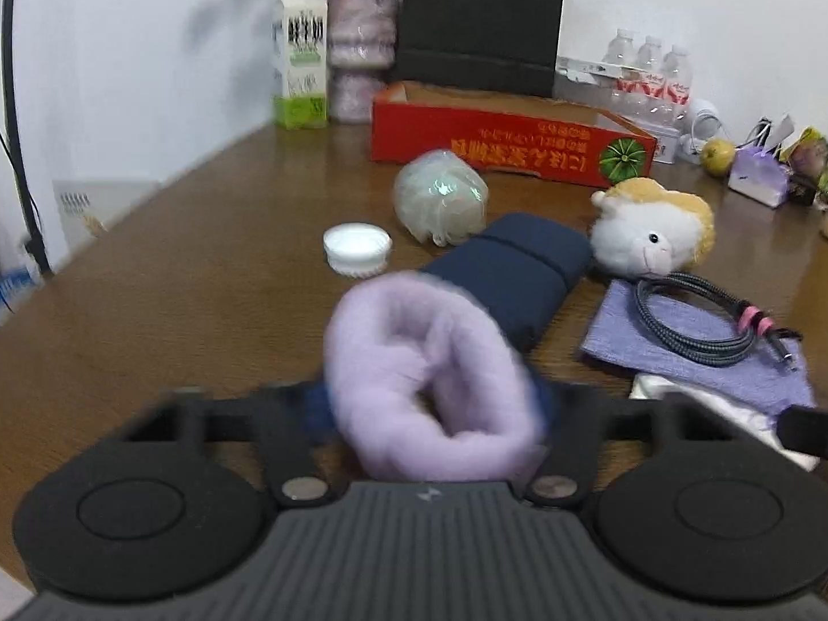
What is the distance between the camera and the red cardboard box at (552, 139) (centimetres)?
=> That's 44.9 cm.
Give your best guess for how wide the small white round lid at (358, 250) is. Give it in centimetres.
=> roughly 4.0 cm
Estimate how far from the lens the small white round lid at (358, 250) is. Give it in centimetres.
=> 25.7 cm from the camera.
